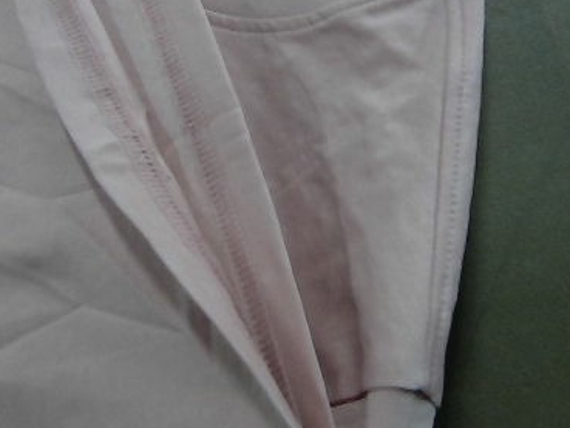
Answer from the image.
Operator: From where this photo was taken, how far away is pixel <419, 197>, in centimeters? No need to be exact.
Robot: Maybe 21 cm.
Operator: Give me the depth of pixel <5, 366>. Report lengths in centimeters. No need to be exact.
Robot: Somewhere near 24 cm.
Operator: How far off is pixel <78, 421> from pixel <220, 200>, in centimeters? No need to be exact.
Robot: Looks like 8 cm.
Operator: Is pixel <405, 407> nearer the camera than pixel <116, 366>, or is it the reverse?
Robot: Pixel <405, 407>.
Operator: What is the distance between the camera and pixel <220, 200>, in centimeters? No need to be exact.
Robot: Looks like 22 cm.
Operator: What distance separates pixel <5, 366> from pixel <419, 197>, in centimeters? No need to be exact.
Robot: It's about 14 cm.
